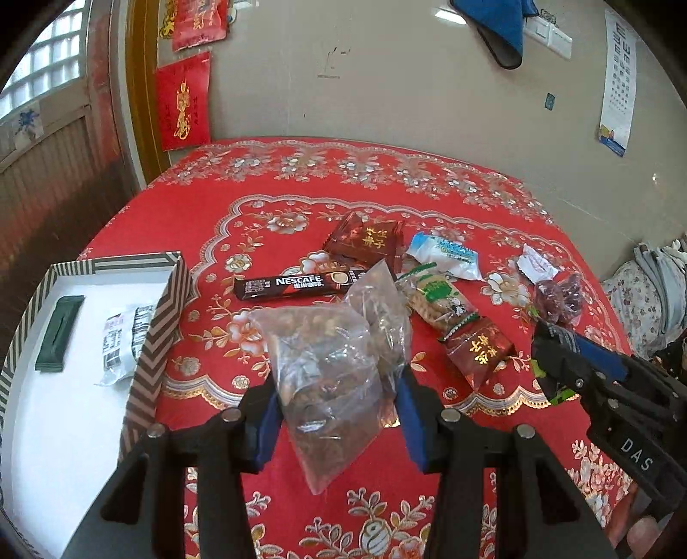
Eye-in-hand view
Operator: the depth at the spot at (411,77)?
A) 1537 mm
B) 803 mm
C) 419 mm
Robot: C
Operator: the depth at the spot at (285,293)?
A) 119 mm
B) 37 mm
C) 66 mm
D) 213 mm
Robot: D
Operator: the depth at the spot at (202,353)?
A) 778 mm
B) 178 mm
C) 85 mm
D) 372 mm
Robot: B
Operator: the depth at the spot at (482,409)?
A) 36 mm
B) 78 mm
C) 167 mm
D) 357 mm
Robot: C
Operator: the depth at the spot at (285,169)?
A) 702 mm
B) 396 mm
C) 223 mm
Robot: B
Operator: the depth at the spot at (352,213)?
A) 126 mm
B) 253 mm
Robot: B
